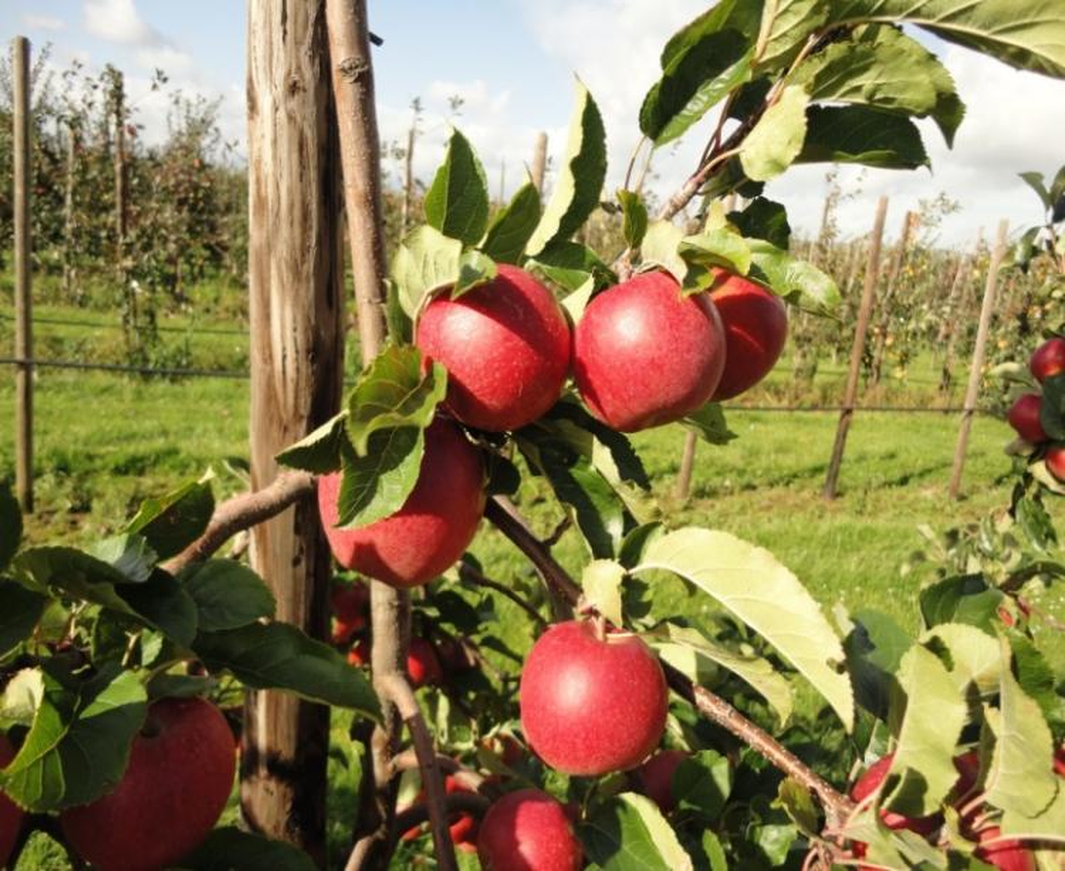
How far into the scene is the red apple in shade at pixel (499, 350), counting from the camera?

Along the camera's viewing axis, the red apple in shade at pixel (499, 350) is 56.8 centimetres out.

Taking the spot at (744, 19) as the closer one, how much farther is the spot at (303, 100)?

From the viewpoint, the spot at (303, 100) is farther than the spot at (744, 19) by approximately 15.5 centimetres.

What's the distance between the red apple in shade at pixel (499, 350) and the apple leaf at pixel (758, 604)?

The red apple in shade at pixel (499, 350) and the apple leaf at pixel (758, 604) are 15.9 centimetres apart.

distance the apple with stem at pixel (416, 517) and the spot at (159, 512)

A string stretched from the apple with stem at pixel (416, 517) to the spot at (159, 512) would measure 11.8 centimetres.

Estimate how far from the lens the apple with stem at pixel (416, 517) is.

Along the camera's viewing axis, the apple with stem at pixel (416, 517) is 60.8 centimetres out.

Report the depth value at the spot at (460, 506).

The spot at (460, 506) appears at a camera distance of 61.5 centimetres.

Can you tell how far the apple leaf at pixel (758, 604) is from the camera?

The apple leaf at pixel (758, 604) is at a depth of 58.3 centimetres.

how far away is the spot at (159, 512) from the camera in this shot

The spot at (159, 512) appears at a camera distance of 60.9 centimetres.

